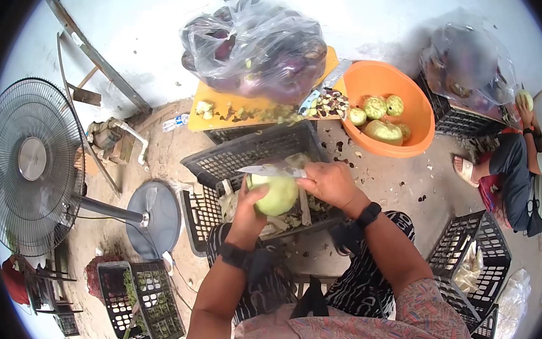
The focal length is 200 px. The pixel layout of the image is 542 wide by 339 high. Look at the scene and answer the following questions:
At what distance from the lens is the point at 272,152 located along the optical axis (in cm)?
75.4

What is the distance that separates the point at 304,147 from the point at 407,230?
1.755ft

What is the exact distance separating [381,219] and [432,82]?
762 millimetres

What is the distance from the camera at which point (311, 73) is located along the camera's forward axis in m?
0.572

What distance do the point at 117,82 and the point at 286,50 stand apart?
1.056 m

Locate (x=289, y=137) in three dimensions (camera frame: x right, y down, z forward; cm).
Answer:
(6.4, -11.4, 68.3)

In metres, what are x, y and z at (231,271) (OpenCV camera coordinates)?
(-0.074, 0.183, 0.310)

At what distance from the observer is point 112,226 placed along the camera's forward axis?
0.891 meters

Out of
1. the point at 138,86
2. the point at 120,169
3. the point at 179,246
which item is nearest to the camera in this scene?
the point at 179,246

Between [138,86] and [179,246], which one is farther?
[138,86]

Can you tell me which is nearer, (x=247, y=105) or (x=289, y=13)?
(x=289, y=13)

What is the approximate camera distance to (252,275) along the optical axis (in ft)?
1.060

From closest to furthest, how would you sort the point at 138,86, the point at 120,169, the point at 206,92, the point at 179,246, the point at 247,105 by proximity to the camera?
the point at 247,105, the point at 206,92, the point at 179,246, the point at 138,86, the point at 120,169

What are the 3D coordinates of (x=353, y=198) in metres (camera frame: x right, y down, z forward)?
(0.144, 0.050, 0.317)

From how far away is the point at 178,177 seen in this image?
0.941m

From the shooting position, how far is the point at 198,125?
0.668 metres

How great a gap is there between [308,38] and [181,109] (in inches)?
37.00

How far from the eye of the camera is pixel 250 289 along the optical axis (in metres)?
0.344

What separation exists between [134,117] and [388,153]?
1.630m

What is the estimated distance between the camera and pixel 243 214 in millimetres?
324

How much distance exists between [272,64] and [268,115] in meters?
0.200

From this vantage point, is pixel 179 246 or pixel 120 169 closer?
pixel 179 246

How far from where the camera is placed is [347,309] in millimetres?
310
